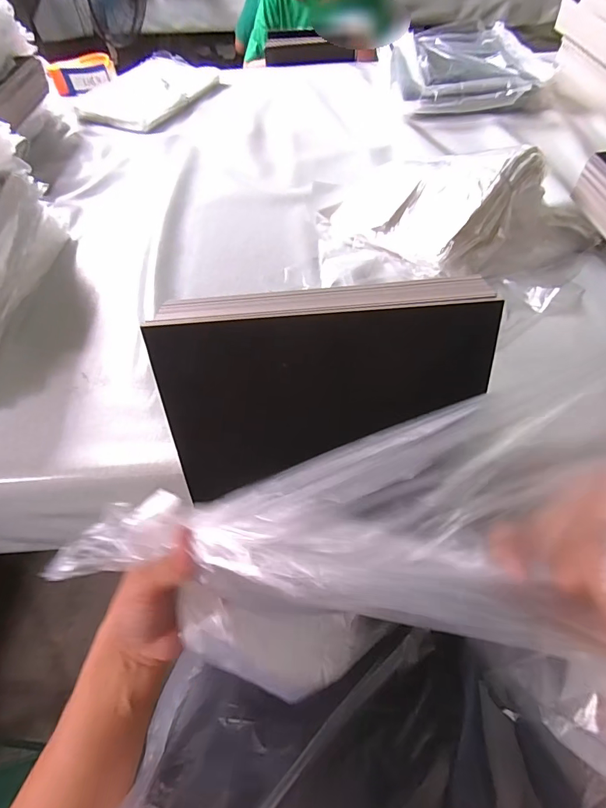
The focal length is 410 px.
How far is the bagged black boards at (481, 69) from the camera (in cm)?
96.2
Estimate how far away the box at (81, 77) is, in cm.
104.2
